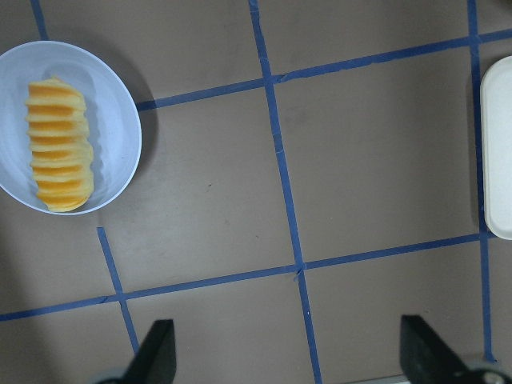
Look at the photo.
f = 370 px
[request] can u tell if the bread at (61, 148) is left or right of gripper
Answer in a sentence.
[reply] From the hand's current position, the bread at (61, 148) is to the left.
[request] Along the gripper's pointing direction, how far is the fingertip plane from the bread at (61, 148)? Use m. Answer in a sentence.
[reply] The axial distance from the jaws to the bread at (61, 148) is 0.264 meters.
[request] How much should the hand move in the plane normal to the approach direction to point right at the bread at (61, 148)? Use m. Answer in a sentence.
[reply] To line the gripper up with the bread at (61, 148) in its own frame, it should move 0.232 meters to the left and 0.078 meters up.
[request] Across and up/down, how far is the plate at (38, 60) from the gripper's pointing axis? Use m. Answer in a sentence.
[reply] To line the gripper up with the plate at (38, 60) in its own frame, it should move 0.265 meters to the left and 0.178 meters up.
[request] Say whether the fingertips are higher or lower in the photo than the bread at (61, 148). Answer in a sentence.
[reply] In the photo, the fingertips appear lower than the bread at (61, 148).
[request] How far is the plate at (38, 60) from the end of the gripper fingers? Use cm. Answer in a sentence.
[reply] Measured from the fingertips, the plate at (38, 60) is 42.8 centimeters away.
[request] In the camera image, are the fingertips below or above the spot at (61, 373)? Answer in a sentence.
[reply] In the camera image, the fingertips are above the spot at (61, 373).
